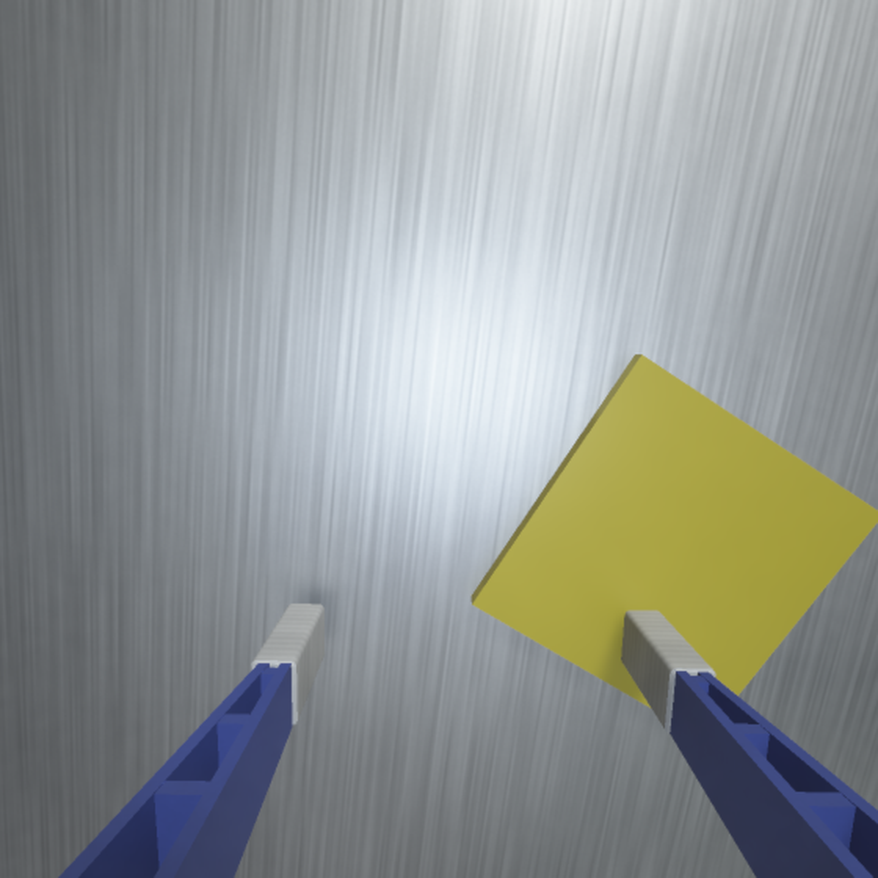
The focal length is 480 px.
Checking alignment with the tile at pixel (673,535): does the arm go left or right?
right
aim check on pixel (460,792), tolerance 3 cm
No.
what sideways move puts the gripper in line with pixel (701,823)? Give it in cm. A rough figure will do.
right by 6
